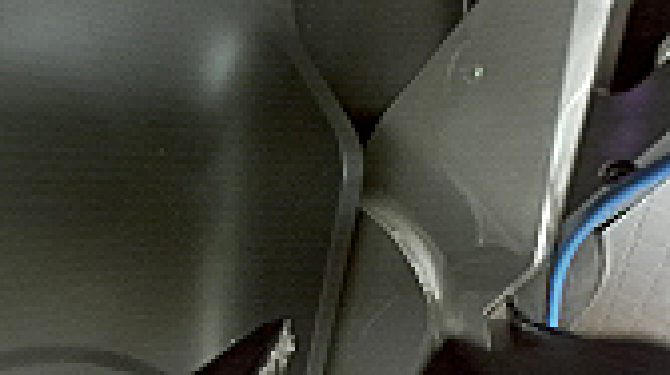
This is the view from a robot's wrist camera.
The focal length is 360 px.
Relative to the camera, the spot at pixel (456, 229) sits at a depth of 12cm.
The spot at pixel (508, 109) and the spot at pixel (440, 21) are 17cm apart.
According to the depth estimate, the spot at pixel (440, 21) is 26cm from the camera.
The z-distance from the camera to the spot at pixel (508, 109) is 11cm.
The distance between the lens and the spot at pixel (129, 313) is 13cm.
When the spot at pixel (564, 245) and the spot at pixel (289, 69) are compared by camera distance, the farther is the spot at pixel (289, 69).
